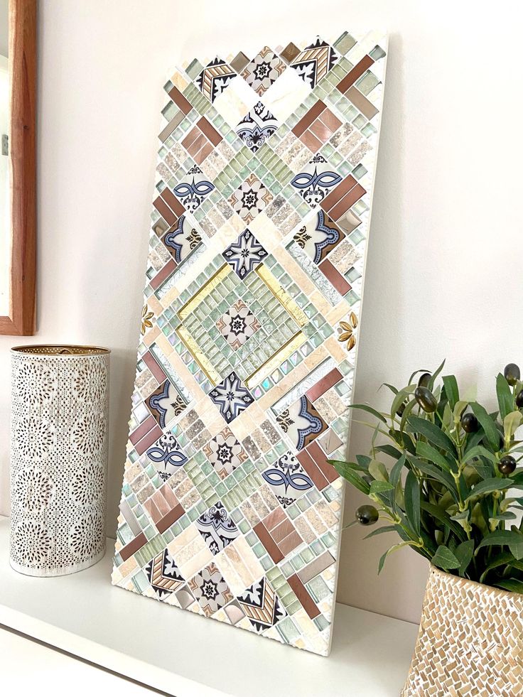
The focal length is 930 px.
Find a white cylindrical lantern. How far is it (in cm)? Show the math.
Location: (58, 458)
Edges: (54, 575), (62, 345)
Size in the image = √((62 - 54)² + (575 - 345)²) = 230 px
Real size ≈ 25.7 cm
Depth = focal length · real size / size in the image = 930 · 25.7 / 230 = 103.9 cm
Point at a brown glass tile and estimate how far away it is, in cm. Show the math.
Location: (303, 596)
Edges: (290, 576), (316, 617)
Size in the image = √((316 - 290)² + (617 - 576)²) = 49 px
Real size ≈ 4.7 cm
Depth = focal length · real size / size in the image = 930 · 4.7 / 49 = 89.2 cm
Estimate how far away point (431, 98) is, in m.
0.942
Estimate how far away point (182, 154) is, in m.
1.037
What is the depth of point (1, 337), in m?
1.253
